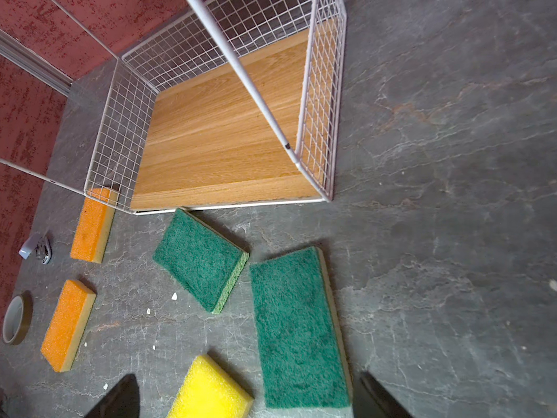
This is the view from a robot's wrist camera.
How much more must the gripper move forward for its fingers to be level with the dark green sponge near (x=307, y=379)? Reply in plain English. The gripper's remaining advance to be level with the dark green sponge near (x=307, y=379) is 8.2cm.
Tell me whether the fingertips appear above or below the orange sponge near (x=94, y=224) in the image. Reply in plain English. The fingertips appear below the orange sponge near (x=94, y=224) in the image.
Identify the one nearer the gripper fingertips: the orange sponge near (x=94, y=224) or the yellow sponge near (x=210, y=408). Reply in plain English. The jaws are nearer to one of the orange sponge near (x=94, y=224) and the yellow sponge near (x=210, y=408), namely the yellow sponge.
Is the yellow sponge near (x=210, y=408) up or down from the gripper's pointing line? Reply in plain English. To aim directly at the yellow sponge near (x=210, y=408), the end effector must shift, in its own frame, down.
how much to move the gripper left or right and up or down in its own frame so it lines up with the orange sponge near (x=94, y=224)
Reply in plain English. To line the gripper up with the orange sponge near (x=94, y=224) in its own frame, it should move 23.6cm left and 9.8cm down.
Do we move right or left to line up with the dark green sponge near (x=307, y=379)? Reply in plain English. With respect to the fingers, the dark green sponge near (x=307, y=379) is located on the right.
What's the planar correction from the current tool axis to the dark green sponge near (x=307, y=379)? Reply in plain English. To line the gripper up with the dark green sponge near (x=307, y=379) in its own frame, it should move 5.3cm right and 10.4cm down.
